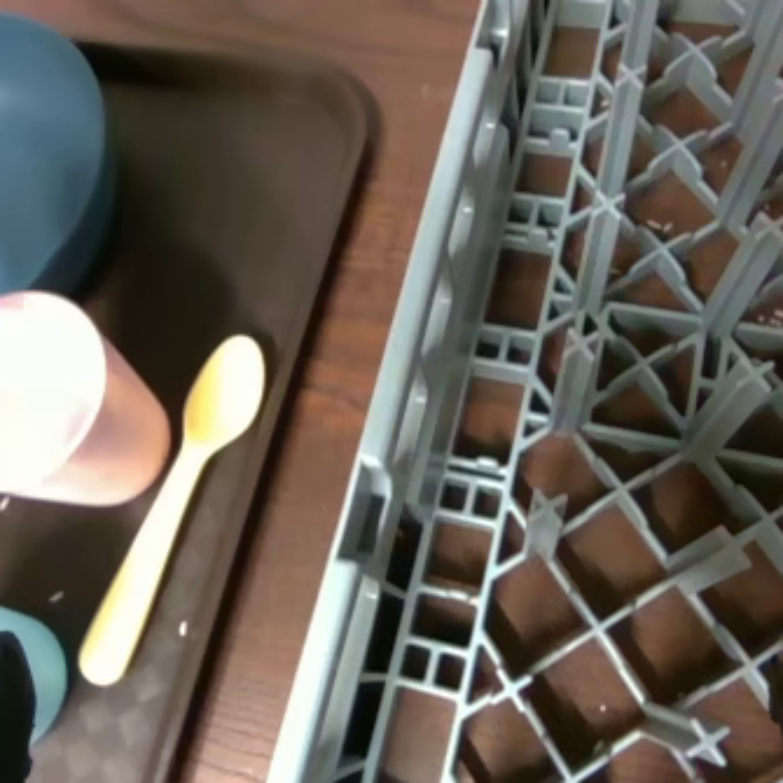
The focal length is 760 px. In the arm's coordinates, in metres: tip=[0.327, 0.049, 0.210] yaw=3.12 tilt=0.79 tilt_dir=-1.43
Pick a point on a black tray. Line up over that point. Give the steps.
Black tray: at (239, 127)
Where the gripper would land: (477, 696)
Offset right in the picture: about -0.117 m
Offset up in the picture: about 0.282 m
Picture right, in the arm's axes = (cos(yaw), sin(yaw)) = (cos(3.12), sin(3.12)) = (-1.000, 0.022)
Picture up, in the arm's axes = (-sin(yaw), cos(yaw)) = (-0.022, -1.000)
Move = offset right * picture right + offset up * picture up = -0.117 * (-1.000, 0.022) + 0.282 * (-0.022, -1.000) = (0.111, -0.285) m
New position = tip + move = (0.327, 0.049) + (0.111, -0.285) = (0.438, -0.236) m
Distance to move = sqrt(0.111^2 + (-0.285)^2) = 0.306 m
Lined up before the move (within 0.02 m)? 0.306 >= 0.02, so no
